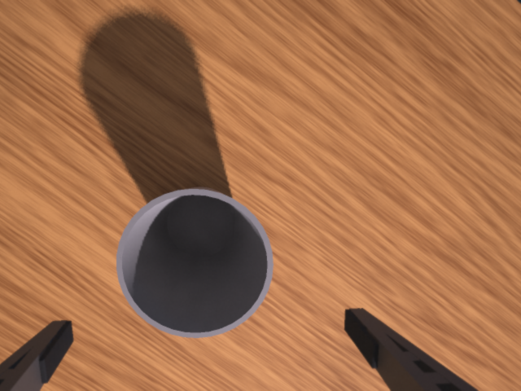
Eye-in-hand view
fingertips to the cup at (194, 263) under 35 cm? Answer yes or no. yes
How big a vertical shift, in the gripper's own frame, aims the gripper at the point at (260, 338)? down: 10.4 cm
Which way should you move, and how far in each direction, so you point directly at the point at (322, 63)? right: 8.3 cm, up: 10.9 cm
